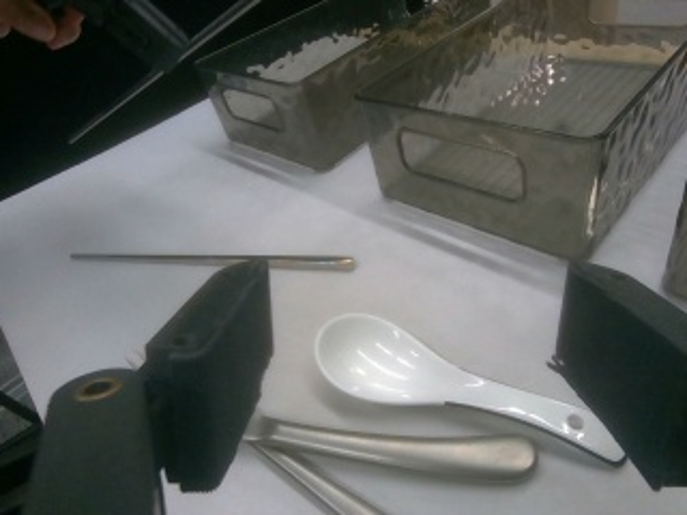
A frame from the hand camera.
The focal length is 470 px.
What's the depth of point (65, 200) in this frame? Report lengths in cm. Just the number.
46.3
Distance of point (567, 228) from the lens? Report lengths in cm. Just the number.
23.3
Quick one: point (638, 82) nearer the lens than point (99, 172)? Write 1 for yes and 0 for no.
1
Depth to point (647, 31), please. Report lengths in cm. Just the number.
37.2
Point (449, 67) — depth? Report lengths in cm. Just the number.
34.7
